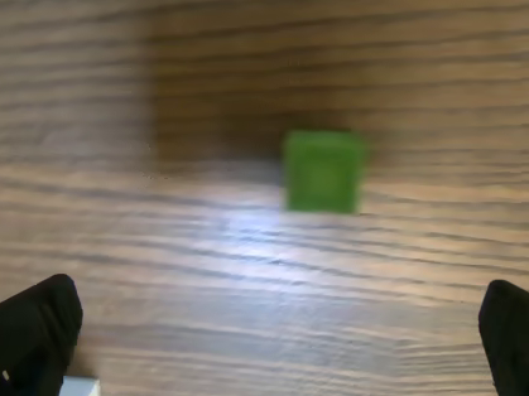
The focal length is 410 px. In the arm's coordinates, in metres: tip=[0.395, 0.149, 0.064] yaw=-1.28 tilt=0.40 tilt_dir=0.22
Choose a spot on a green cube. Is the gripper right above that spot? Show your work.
Green cube: at (323, 172)
Going straight down, the gripper lands at: (289, 204)
Error right in the image ≈ 0.013 m
Error up in the image ≈ 0.020 m
Image right, in the arm's axes = (cos(yaw), sin(yaw)) = (cos(-1.28), sin(-1.28)) = (0.287, -0.958)
Image up, in the arm's axes = (-sin(yaw), cos(yaw)) = (0.958, 0.287)
Move = error right × image right + error up × image up = 0.013 × (0.287, -0.958) + 0.020 × (0.958, 0.287) = (0.023, -0.007) m
New position = tip + move = (0.395, 0.149) + (0.023, -0.007) = (0.418, 0.142) m
Distance to move = √(0.023² + (-0.007)²) = 0.024 m
Lined up (within 0.02 m)? 0.024 ≥ 0.02, so no
